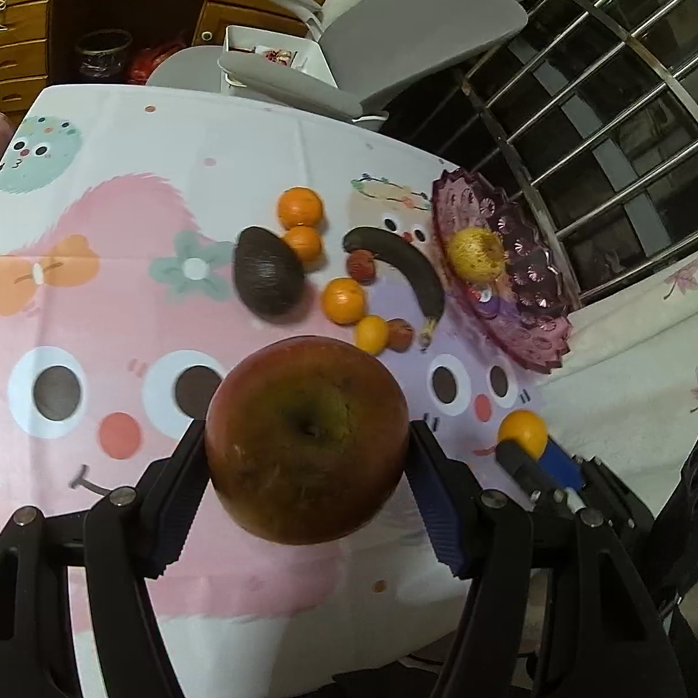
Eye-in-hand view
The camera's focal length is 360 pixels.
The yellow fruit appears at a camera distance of 0.369 meters.
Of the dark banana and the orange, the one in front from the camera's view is the orange.
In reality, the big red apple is 0.056 meters wide.
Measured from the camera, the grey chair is 0.559 meters away.
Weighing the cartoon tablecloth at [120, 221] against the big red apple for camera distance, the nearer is the big red apple.
